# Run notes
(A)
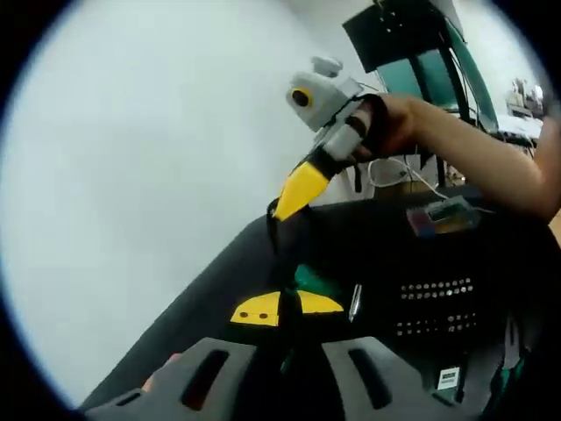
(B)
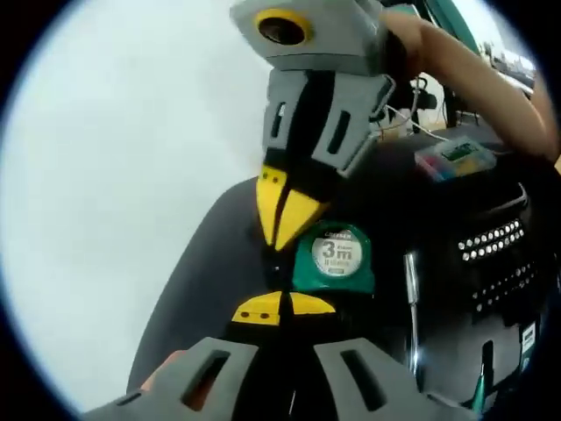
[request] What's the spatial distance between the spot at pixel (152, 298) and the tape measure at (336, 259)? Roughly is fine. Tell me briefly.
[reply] Close to 30 cm.
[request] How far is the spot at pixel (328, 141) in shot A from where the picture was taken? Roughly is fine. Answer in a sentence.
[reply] It's about 14 cm away.
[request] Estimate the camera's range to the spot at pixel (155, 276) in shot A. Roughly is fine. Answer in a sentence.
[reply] It's roughly 29 cm from the lens.
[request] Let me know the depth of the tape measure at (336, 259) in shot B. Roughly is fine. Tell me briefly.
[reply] 12 cm from the camera.
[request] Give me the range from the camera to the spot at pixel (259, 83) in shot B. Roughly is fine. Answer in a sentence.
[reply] The depth is 67 cm.
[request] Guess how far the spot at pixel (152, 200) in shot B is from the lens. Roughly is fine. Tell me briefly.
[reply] Somewhere near 27 cm.
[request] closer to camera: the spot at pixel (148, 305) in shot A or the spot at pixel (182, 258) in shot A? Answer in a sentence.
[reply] The spot at pixel (148, 305) in shot A is nearer.
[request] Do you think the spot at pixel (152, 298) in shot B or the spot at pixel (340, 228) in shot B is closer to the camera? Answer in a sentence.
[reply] The spot at pixel (340, 228) in shot B is closer to the camera.
